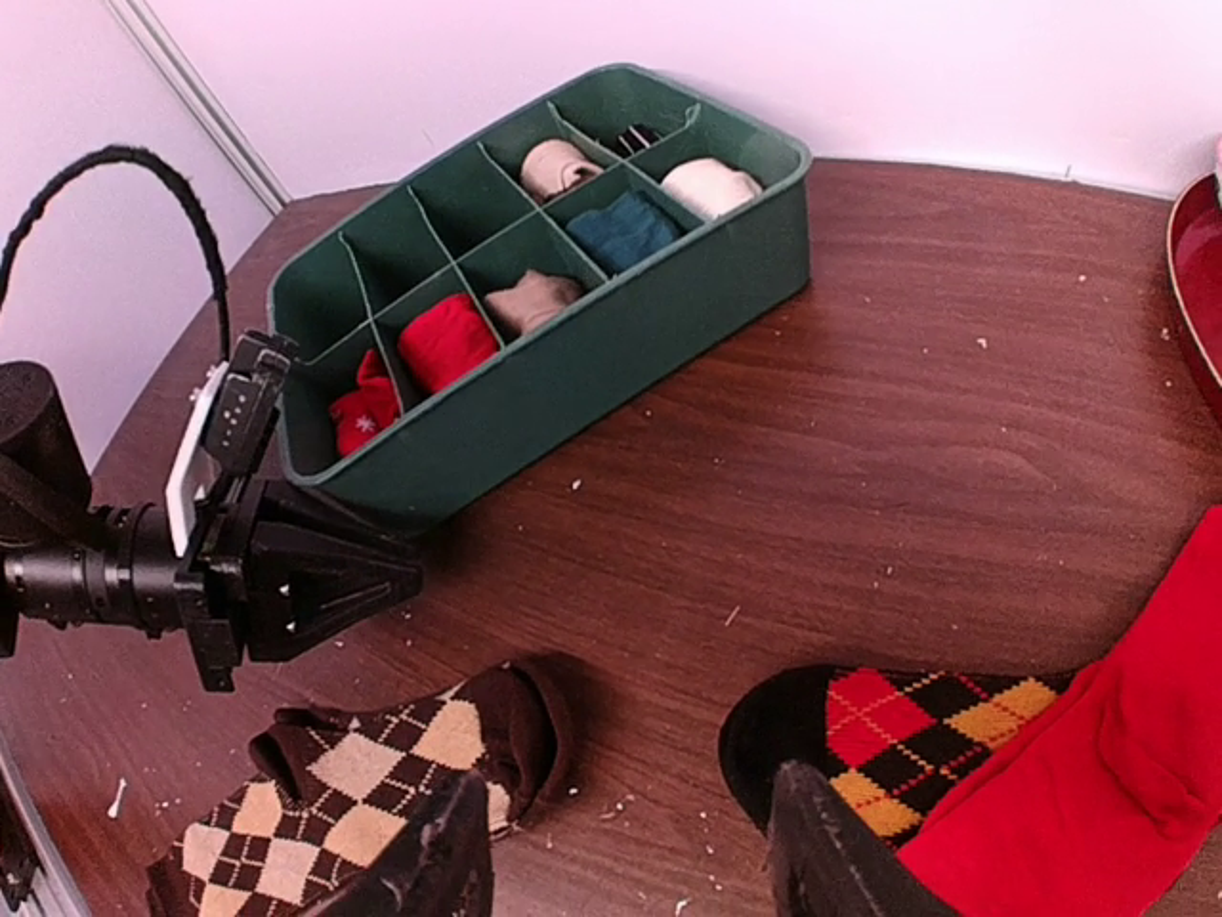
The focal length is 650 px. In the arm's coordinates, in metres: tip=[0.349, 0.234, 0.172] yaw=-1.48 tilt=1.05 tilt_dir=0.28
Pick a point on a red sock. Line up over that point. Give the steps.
Red sock: pixel (447, 342)
Where the gripper would land: (754, 826)
Gap right in the picture ≈ -0.134 m
Gap up in the picture ≈ 0.241 m
Picture right, in the arm's axes = (cos(yaw), sin(yaw)) = (cos(-1.48), sin(-1.48)) = (0.091, -0.996)
Picture up, in the arm's axes = (-sin(yaw), cos(yaw)) = (0.996, 0.091)
Move = gap right * picture right + gap up * picture up = -0.134 * (0.091, -0.996) + 0.241 * (0.996, 0.091) = (0.228, 0.155) m
New position = tip + move = (0.349, 0.234) + (0.228, 0.155) = (0.577, 0.389) m
Distance to move = sqrt(0.228^2 + 0.155^2) = 0.276 m
Already lined up (within 0.02 m)? 0.276 >= 0.02, so no
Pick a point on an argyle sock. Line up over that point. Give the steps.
Argyle sock: pixel (340, 784)
Where the gripper would land: (754, 826)
Gap right in the picture ≈ -0.195 m
Gap up in the picture ≈ 0.017 m
Picture right, in the arm's axes = (cos(yaw), sin(yaw)) = (cos(-1.48), sin(-1.48)) = (0.091, -0.996)
Picture up, in the arm's axes = (-sin(yaw), cos(yaw)) = (0.996, 0.091)
Move = gap right * picture right + gap up * picture up = -0.195 * (0.091, -0.996) + 0.017 * (0.996, 0.091) = (-0.001, 0.196) m
New position = tip + move = (0.349, 0.234) + (-0.001, 0.196) = (0.348, 0.430) m
Distance to move = sqrt((-0.001)^2 + 0.196^2) = 0.196 m
Already lined up (within 0.02 m)? 0.196 >= 0.02, so no
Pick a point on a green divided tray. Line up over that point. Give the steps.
Green divided tray: pixel (455, 228)
Where the gripper would land: (754, 826)
Gap right in the picture ≈ -0.160 m
Gap up in the picture ≈ 0.375 m
Picture right, in the arm's axes = (cos(yaw), sin(yaw)) = (cos(-1.48), sin(-1.48)) = (0.091, -0.996)
Picture up, in the arm's axes = (-sin(yaw), cos(yaw)) = (0.996, 0.091)
Move = gap right * picture right + gap up * picture up = -0.160 * (0.091, -0.996) + 0.375 * (0.996, 0.091) = (0.359, 0.193) m
New position = tip + move = (0.349, 0.234) + (0.359, 0.193) = (0.708, 0.427) m
Distance to move = sqrt(0.359^2 + 0.193^2) = 0.408 m
Already lined up (within 0.02 m)? 0.408 >= 0.02, so no
